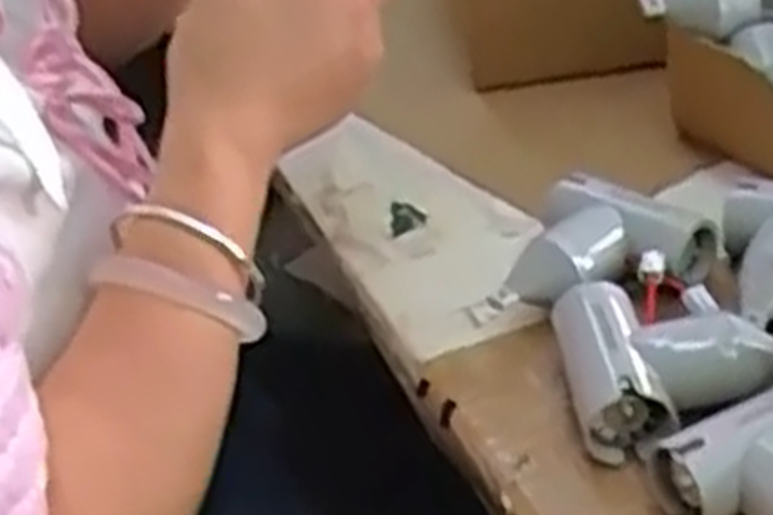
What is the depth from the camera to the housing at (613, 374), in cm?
52.9
